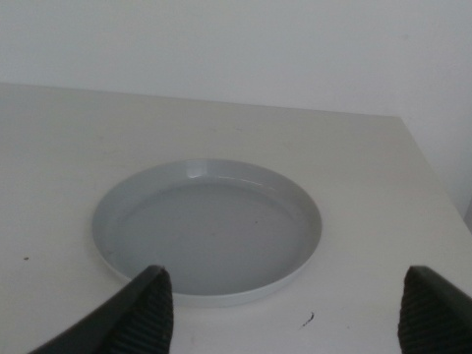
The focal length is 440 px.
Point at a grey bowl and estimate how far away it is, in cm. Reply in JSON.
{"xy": [214, 219], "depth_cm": 40.3}
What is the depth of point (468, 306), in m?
0.093
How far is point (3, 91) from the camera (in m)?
0.602
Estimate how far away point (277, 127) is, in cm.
59.0
